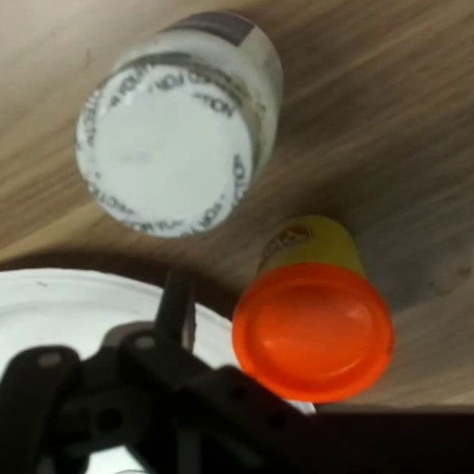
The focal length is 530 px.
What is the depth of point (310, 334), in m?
0.170
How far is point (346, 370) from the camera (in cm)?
17.5
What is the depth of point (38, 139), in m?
0.208
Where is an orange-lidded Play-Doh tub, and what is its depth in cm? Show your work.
Pixel: (312, 332)
Edges: (235, 352), (370, 283)
Span in the image = sqrt((370 - 235)^2 + (352 - 283)^2) = 152 px
Real span ≈ 4.9 cm
Distance from the camera = focal length * real span / span in the image = 530 * 4.9 / 152 = 17.1 cm
